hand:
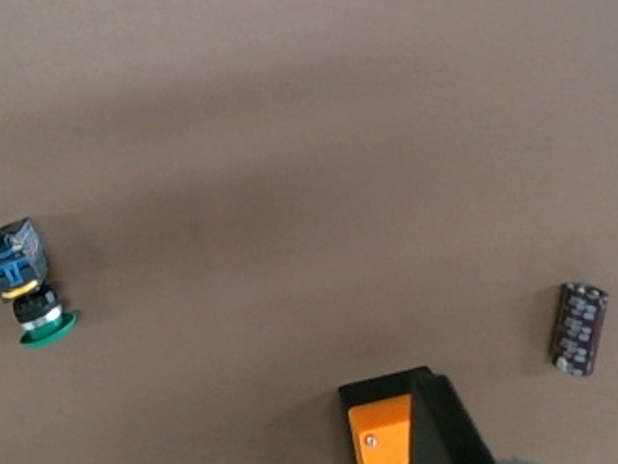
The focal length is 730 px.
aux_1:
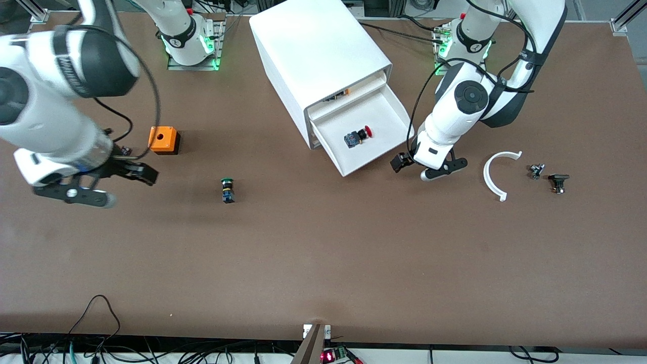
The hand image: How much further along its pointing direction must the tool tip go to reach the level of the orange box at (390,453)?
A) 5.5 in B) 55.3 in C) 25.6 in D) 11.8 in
D) 11.8 in
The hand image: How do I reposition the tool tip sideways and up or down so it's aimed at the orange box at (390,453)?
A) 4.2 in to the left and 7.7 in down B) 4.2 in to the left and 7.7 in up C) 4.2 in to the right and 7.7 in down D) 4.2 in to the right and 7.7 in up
C) 4.2 in to the right and 7.7 in down
